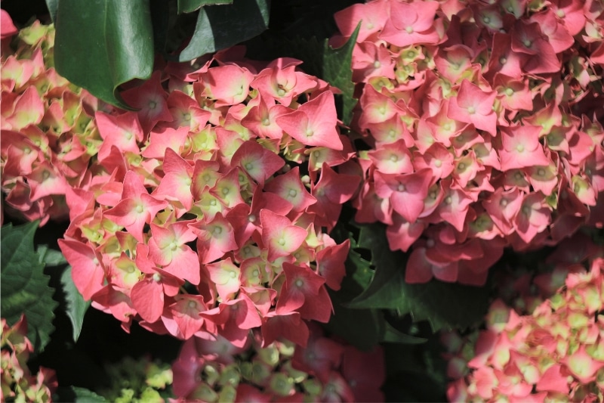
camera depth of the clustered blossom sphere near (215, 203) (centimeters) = 50.7
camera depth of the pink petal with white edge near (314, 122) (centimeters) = 52.7
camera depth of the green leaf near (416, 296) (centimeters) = 60.4
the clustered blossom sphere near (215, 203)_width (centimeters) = 15.7
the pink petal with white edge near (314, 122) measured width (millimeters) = 30
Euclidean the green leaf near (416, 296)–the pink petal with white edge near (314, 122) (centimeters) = 13.7
